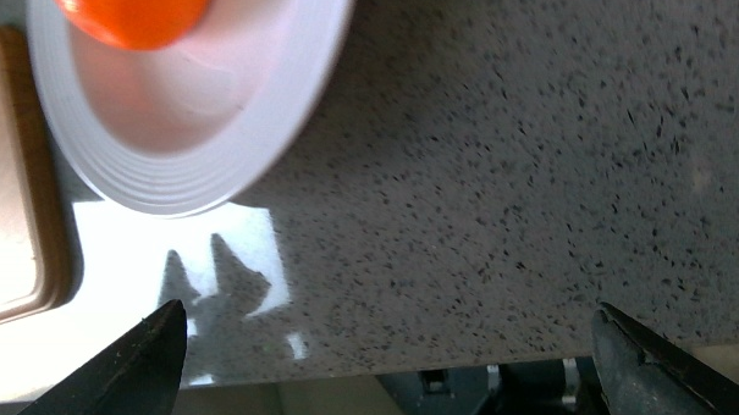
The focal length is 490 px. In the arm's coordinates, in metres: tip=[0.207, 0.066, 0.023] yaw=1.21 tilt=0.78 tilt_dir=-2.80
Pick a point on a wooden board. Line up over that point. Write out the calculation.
Wooden board: pixel (12, 250)
Where the gripper would land: (504, 278)
Offset right in the picture ≈ -0.350 m
Offset up in the picture ≈ -0.005 m, ignoring height (the point only appears above the landing spot because of the viewpoint)
Picture right, in the arm's axes = (cos(yaw), sin(yaw)) = (cos(1.21), sin(1.21)) = (0.353, 0.936)
Picture up, in the arm's axes = (-sin(yaw), cos(yaw)) = (-0.936, 0.353)
Move = offset right × picture right + offset up × picture up = -0.350 × (0.353, 0.936) + (-0.005) × (-0.936, 0.353) = (-0.119, -0.329) m
Target = tip + move = (0.207, 0.066) + (-0.119, -0.329) = (0.088, -0.263) m
Distance to move = √((-0.119)² + (-0.329)²) = 0.350 m
Lined up before moving (within 0.02 m)? 0.350 ≥ 0.02, so no
